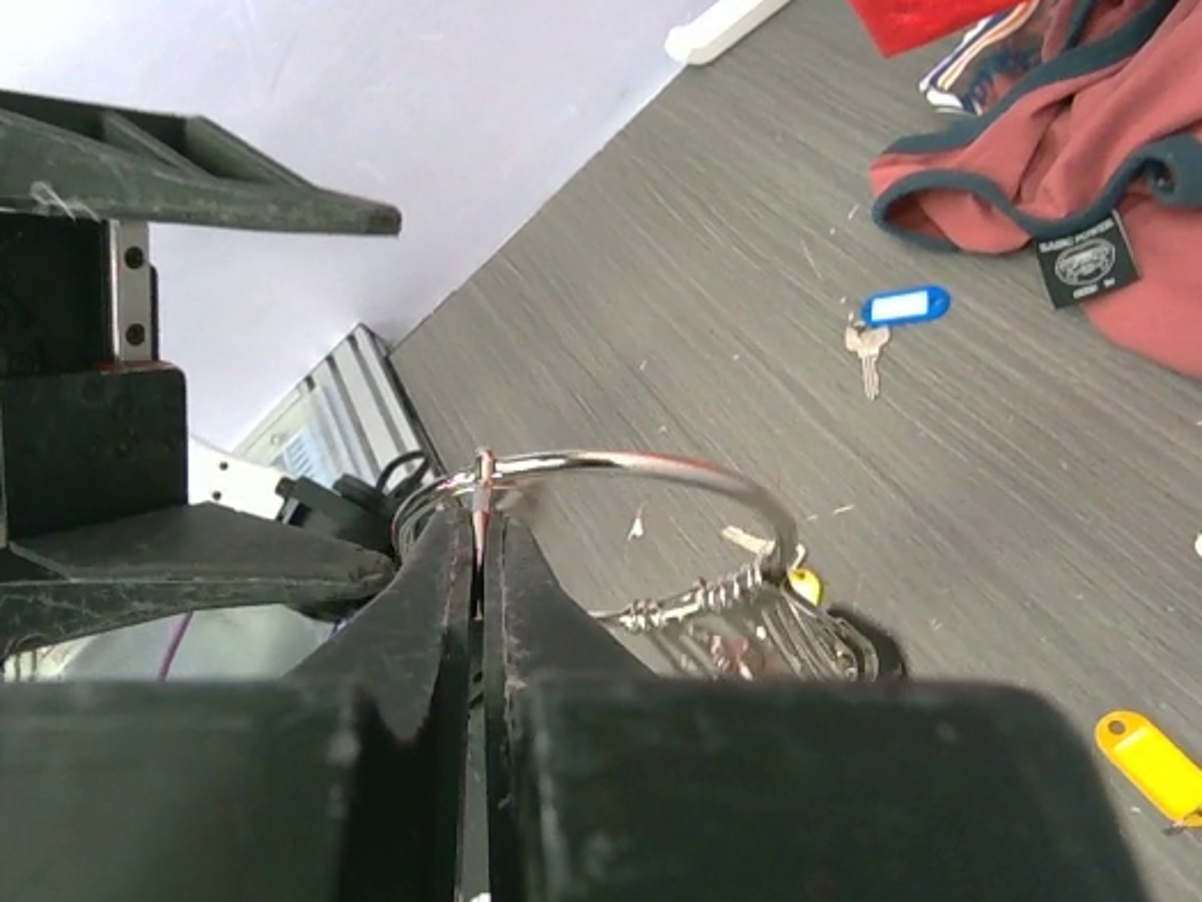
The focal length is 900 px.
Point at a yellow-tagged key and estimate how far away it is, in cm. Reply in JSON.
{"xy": [1138, 749], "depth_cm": 36.2}
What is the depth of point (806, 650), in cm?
45.8
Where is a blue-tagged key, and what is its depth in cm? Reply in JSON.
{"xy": [925, 301], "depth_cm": 51.2}
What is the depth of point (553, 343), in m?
0.69
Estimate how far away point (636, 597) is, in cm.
54.6
